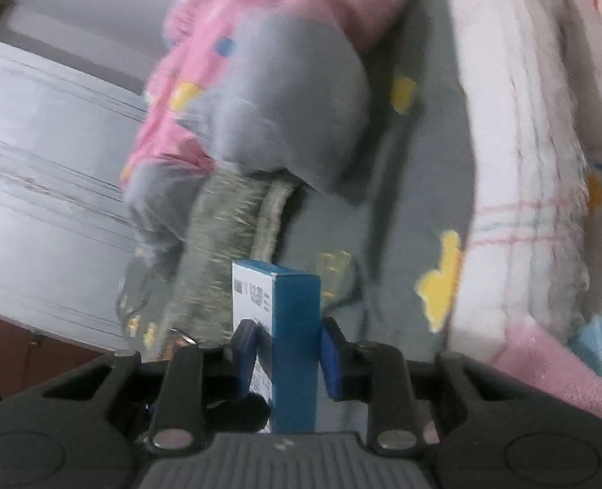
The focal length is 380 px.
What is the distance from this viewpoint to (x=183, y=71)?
101.3cm

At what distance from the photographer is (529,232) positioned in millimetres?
194

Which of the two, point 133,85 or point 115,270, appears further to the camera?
point 133,85

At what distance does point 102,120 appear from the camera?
2.459 m

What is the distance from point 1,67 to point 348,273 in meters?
3.223

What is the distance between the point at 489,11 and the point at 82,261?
103.92 inches

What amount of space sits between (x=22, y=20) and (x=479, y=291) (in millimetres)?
4190

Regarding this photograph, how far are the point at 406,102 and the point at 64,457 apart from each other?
403 millimetres

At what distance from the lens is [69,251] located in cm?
225.0

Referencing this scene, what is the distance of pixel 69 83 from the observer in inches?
91.67

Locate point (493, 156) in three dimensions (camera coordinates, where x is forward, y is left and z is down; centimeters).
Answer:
(24.1, -13.8, -6.3)

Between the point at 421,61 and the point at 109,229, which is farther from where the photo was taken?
the point at 109,229

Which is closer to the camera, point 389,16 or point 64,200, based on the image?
point 389,16

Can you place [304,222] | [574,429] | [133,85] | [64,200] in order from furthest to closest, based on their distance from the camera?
[133,85] > [64,200] > [304,222] > [574,429]

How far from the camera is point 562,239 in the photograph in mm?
178

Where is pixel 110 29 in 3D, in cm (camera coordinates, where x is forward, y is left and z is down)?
(273.8, 171.7, -196.9)

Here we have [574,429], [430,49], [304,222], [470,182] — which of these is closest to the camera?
[574,429]

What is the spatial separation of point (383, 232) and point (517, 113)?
0.153m

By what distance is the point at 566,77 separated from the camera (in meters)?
0.203

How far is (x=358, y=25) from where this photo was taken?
0.369 metres

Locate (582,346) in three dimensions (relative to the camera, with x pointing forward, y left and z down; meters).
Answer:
(0.175, -0.170, 0.061)

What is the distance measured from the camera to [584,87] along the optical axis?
0.227 meters

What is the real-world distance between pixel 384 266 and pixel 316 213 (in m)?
0.152
